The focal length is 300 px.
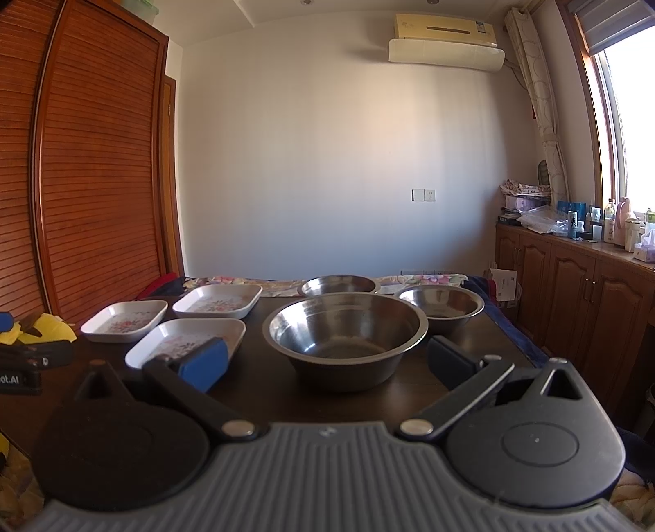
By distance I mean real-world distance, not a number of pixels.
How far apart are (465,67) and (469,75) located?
0.068 meters

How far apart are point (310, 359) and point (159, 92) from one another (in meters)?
1.540

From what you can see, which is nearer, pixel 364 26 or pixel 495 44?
pixel 495 44

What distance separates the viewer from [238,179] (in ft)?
7.094

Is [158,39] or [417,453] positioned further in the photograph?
[158,39]

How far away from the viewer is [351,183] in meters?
2.096

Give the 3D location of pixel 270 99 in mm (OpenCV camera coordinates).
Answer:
(-453, -1281, 2001)

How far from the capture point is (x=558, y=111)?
140.1 cm

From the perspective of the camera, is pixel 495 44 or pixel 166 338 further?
pixel 495 44

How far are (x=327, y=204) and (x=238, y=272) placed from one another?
0.882 meters

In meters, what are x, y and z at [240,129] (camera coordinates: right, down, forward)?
(-0.690, -1.064, 2.074)

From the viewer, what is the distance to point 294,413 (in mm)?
249

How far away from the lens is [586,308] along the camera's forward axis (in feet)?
3.258

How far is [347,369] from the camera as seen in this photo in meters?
0.243

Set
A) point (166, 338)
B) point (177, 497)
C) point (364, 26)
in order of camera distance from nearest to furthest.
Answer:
point (177, 497), point (166, 338), point (364, 26)

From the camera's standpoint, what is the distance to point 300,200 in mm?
2155

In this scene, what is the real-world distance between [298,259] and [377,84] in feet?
4.764

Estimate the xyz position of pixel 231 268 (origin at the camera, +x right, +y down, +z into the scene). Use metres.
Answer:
(-0.783, -0.004, 2.326)

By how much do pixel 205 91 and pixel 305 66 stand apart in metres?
0.843

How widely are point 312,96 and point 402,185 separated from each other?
941mm

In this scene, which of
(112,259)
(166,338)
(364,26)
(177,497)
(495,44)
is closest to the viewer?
(177,497)

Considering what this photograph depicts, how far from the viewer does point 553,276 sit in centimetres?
130.0

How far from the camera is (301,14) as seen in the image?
1.792m
